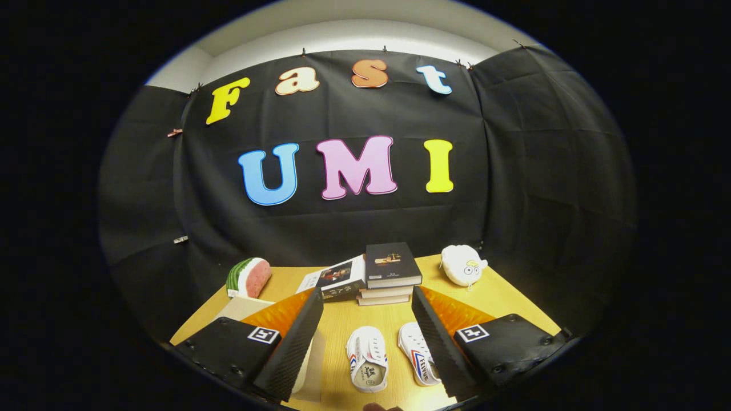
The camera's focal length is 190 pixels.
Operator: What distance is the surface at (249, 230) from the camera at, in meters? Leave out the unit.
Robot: 0.858
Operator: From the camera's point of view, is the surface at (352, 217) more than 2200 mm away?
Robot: no
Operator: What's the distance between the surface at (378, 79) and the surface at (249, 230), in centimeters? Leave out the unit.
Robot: 117.5
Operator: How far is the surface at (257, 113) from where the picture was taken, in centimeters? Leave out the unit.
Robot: 72.0
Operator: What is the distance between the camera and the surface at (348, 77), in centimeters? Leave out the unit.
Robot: 74.5
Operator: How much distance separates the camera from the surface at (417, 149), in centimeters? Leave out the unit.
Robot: 89.6
